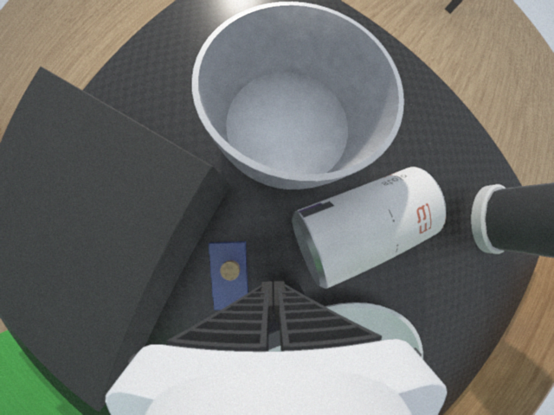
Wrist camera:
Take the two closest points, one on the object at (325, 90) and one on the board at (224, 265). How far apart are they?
0.053 metres
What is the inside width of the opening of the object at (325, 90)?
0.131 metres
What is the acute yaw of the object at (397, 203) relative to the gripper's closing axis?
19°
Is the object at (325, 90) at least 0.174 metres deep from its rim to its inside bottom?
nope
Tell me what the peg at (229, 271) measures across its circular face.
0.016 metres
